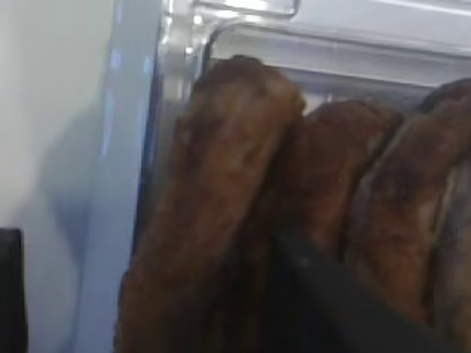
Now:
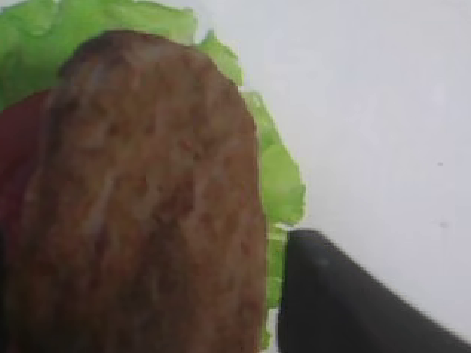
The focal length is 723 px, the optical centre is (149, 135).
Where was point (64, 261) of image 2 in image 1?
moved
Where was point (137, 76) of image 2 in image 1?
moved
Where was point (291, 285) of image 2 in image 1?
on the gripper
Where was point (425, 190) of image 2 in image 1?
out of view
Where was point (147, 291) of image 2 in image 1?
moved
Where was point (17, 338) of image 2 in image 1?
on the gripper
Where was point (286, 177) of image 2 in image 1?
out of view
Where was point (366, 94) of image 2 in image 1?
out of view
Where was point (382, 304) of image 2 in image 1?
on the gripper
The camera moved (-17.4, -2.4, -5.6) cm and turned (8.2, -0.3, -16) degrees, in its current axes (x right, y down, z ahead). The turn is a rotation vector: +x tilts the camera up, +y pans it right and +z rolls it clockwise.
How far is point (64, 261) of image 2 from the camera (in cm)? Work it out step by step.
Same point in image 1: it moved, so can't triangulate
Depth ~ 11.0 cm
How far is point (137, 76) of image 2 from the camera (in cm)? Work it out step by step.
Same point in image 1: it moved, so can't triangulate
Depth ~ 11.6 cm
